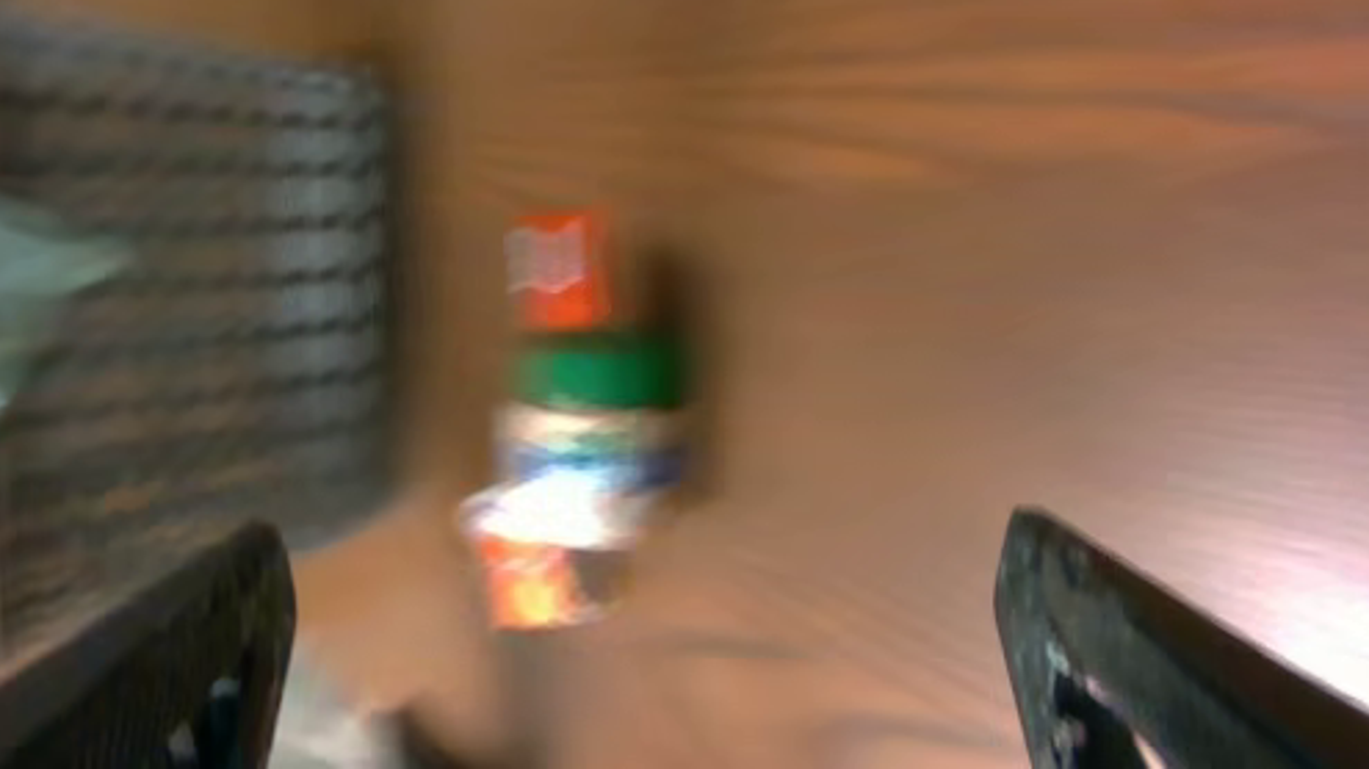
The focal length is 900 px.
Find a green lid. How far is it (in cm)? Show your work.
Pixel: (584, 369)
Endpoints: (518, 370), (684, 370)
Size in pixels = 684 − 518 = 166 px
Actual size ≈ 7.3 cm
Depth = focal length × actual size / size in pixels = 900 × 7.3 / 166 = 39.6 cm
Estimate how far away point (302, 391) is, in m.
0.618
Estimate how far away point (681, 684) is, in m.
0.407
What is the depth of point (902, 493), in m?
0.302
